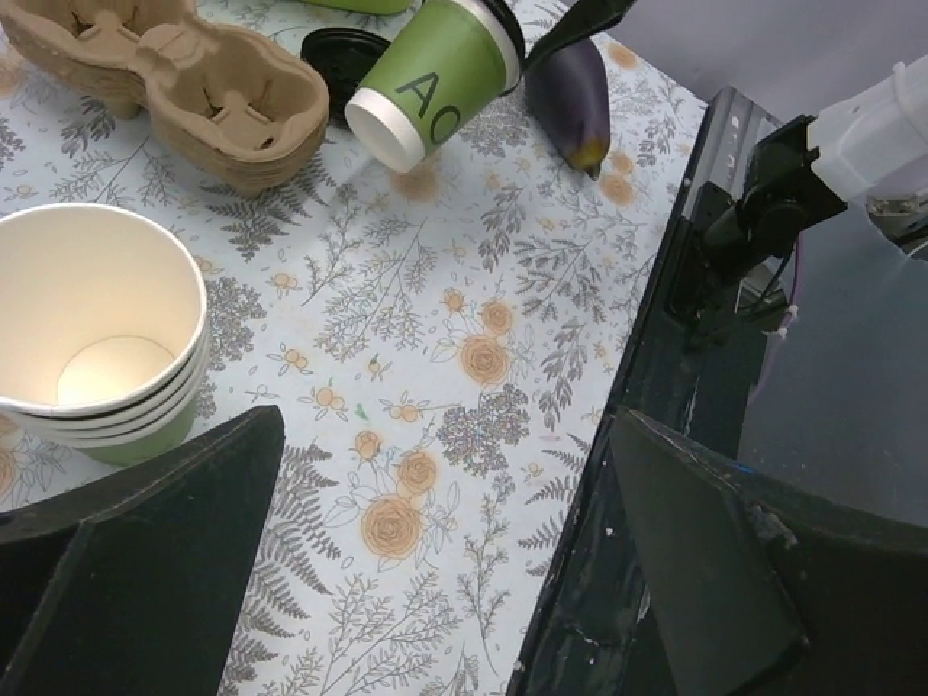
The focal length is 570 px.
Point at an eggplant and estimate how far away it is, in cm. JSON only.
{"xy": [569, 86], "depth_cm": 53.4}
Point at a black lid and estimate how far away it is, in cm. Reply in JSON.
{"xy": [342, 54], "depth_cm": 50.0}
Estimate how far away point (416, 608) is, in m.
0.360
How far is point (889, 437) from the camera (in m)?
0.579
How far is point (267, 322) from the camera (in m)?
0.400
